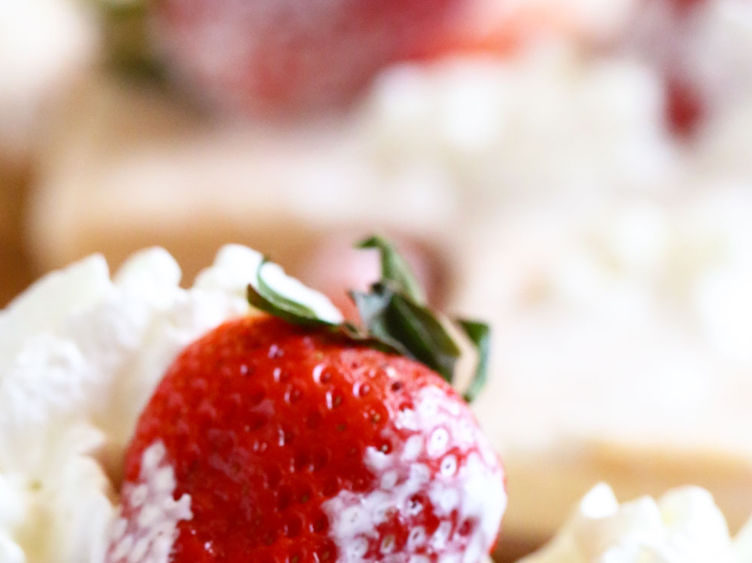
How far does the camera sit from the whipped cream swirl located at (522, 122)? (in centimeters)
The whipped cream swirl located at (522, 122) is at a depth of 36.3 centimeters.
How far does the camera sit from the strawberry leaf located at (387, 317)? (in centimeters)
The strawberry leaf located at (387, 317) is at a depth of 20.1 centimeters.
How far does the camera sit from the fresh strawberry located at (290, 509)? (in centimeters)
The fresh strawberry located at (290, 509) is at a depth of 18.8 centimeters.
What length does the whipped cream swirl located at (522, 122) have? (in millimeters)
Measured along its longest side, the whipped cream swirl located at (522, 122) is about 44 millimeters.
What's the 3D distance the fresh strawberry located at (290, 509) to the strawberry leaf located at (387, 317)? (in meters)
The straight-line distance between the fresh strawberry located at (290, 509) and the strawberry leaf located at (387, 317) is 0.022 meters.
